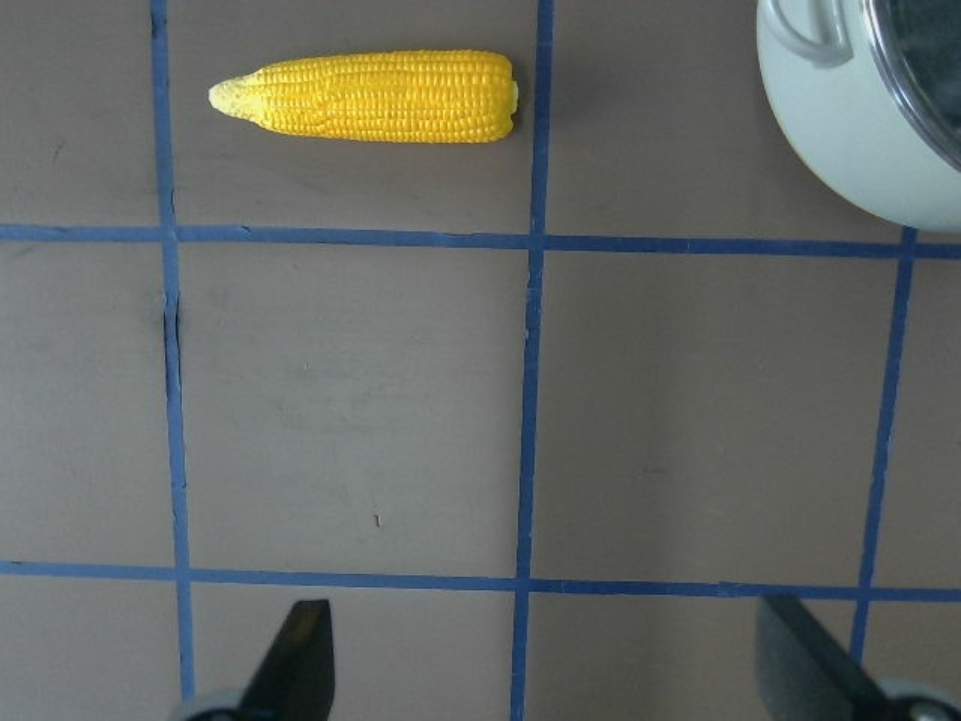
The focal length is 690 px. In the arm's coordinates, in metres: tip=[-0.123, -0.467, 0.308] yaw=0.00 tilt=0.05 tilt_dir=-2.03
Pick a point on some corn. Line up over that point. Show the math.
Corn: at (406, 96)
Spot straight below the gripper: (512, 380)
Gap right in the image ≈ -0.061 m
Gap up in the image ≈ 0.172 m
Image right, in the arm's axes = (cos(yaw), sin(yaw)) = (cos(0.00), sin(0.00)) = (1.000, 0.000)
Image up, in the arm's axes = (-sin(yaw), cos(yaw)) = (0.000, 1.000)
Move = gap right × image right + gap up × image up = -0.061 × (1.000, 0.000) + 0.172 × (0.000, 1.000) = (-0.061, 0.172) m
Goal = tip + move = (-0.123, -0.467) + (-0.061, 0.172) = (-0.184, -0.295) m
Length of the move = √((-0.061)² + 0.172²) = 0.182 m
Lined up already (within 0.02 m)? 0.182 ≥ 0.02, so no
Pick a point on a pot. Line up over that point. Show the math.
Pot: at (862, 74)
Spot straight below the gripper: (512, 380)
Gap right in the image ≈ 0.160 m
Gap up in the image ≈ 0.164 m
Image right, in the arm's axes = (cos(yaw), sin(yaw)) = (cos(0.00), sin(0.00)) = (1.000, 0.000)
Image up, in the arm's axes = (-sin(yaw), cos(yaw)) = (0.000, 1.000)
Move = gap right × image right + gap up × image up = 0.160 × (1.000, 0.000) + 0.164 × (0.000, 1.000) = (0.160, 0.164) m
Goal = tip + move = (-0.123, -0.467) + (0.160, 0.164) = (0.037, -0.303) m
Length of the move = √(0.160² + 0.164²) = 0.229 m
Lined up already (within 0.02 m)? 0.229 ≥ 0.02, so no
